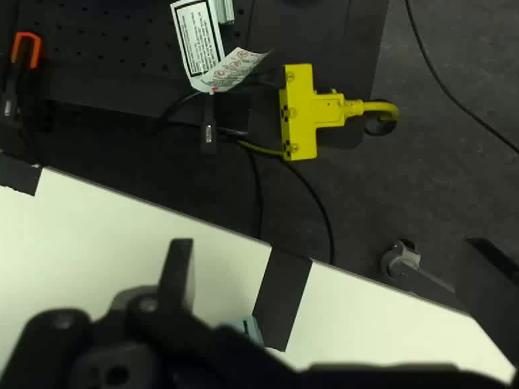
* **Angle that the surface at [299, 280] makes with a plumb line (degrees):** 90
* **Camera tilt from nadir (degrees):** 6
